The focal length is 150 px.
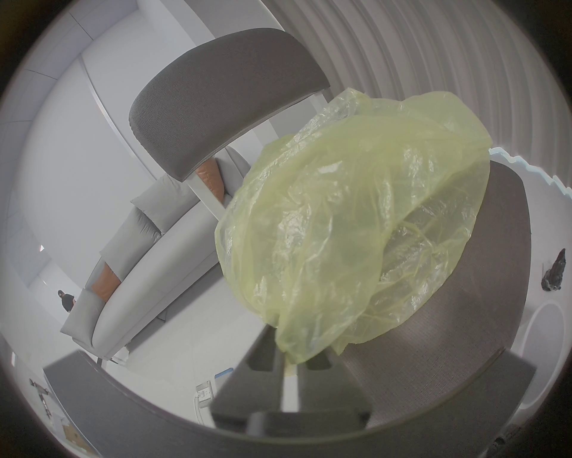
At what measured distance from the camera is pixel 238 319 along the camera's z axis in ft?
2.269

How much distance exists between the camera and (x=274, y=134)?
0.769 meters

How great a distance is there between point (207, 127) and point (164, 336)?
1397 mm

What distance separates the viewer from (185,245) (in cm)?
77.9

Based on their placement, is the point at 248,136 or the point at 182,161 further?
the point at 248,136

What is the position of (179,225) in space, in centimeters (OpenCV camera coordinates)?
(-76.5, -3.4, 96.4)

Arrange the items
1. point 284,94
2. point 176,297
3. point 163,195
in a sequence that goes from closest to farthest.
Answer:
point 284,94 → point 176,297 → point 163,195

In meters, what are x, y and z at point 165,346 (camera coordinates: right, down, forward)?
(-0.863, 0.825, 0.745)

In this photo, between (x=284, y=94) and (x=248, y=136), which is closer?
(x=284, y=94)

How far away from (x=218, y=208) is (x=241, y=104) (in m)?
0.197

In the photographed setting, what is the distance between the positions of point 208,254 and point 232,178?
1.562 ft

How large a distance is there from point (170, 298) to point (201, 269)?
1.065ft

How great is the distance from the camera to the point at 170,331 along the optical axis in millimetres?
832

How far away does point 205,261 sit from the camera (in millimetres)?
883

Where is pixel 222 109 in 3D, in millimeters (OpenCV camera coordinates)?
(-107, -198, 203)

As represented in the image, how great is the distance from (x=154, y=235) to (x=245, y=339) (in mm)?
1146

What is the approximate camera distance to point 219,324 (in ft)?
2.367

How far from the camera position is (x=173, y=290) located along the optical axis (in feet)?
2.711

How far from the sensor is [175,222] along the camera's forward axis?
3.573 feet

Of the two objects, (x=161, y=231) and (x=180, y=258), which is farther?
(x=161, y=231)

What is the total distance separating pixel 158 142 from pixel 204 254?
0.789 meters

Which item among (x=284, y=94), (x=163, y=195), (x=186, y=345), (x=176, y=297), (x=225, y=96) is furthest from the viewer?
(x=163, y=195)

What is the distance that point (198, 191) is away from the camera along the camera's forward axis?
0.875 feet
